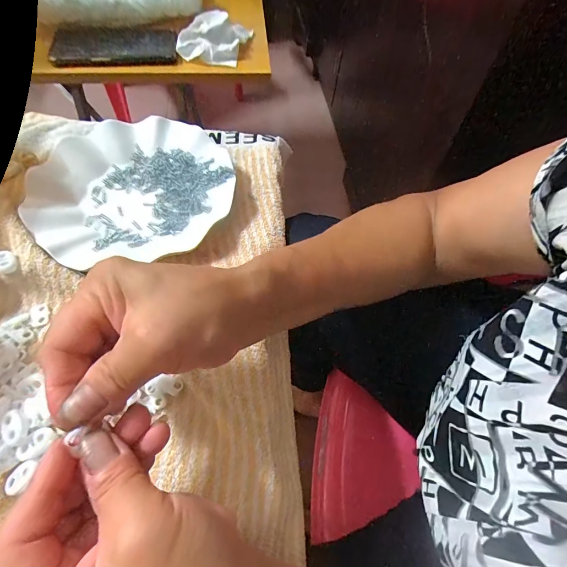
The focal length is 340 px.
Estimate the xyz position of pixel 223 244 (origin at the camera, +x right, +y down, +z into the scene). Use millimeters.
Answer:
(-56, -36, 313)

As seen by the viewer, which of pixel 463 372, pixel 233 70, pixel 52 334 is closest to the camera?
pixel 52 334

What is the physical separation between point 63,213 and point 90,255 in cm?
6.2

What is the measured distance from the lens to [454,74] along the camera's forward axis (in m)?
0.528

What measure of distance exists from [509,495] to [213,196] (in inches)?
12.29

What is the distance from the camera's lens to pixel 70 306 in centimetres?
15.9

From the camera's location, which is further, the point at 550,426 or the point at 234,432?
the point at 234,432

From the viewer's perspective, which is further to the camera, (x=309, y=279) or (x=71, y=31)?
(x=71, y=31)

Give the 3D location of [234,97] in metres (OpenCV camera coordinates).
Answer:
(-0.199, -0.751, 1.366)

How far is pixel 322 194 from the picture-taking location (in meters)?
1.128

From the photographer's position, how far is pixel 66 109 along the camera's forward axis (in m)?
0.771

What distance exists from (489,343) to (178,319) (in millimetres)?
196

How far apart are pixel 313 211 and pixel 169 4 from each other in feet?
2.391

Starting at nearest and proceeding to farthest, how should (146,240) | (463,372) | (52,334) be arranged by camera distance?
1. (52,334)
2. (463,372)
3. (146,240)

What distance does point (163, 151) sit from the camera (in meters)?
0.357

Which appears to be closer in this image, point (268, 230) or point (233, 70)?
point (268, 230)

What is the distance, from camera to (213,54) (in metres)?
0.477

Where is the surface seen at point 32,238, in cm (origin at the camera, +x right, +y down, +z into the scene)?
(-20.7, -3.7, 27.9)

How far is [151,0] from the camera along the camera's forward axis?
18.96 inches

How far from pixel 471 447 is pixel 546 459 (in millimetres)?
47

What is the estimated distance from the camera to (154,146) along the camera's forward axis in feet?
1.169

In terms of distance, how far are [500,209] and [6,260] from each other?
1.186ft

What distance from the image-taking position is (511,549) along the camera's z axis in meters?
0.179
